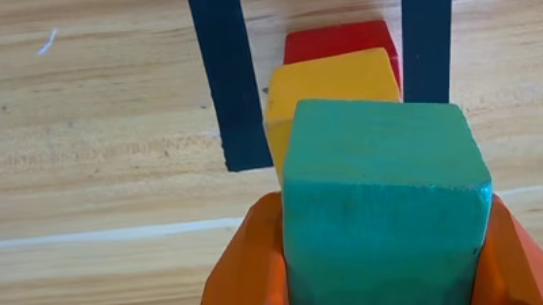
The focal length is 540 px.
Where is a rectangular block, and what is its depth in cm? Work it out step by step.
Pixel: (387, 182)
Endpoints: (284, 214), (486, 221)
Span in pixels = √((486 − 284)² + (221 − 214)²) = 202 px
Real span ≈ 4.1 cm
Distance from the camera = focal length × real span / span in pixels = 540 × 4.1 / 202 = 11.0 cm
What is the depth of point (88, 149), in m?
0.239
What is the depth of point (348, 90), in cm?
15.8
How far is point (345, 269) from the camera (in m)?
0.114
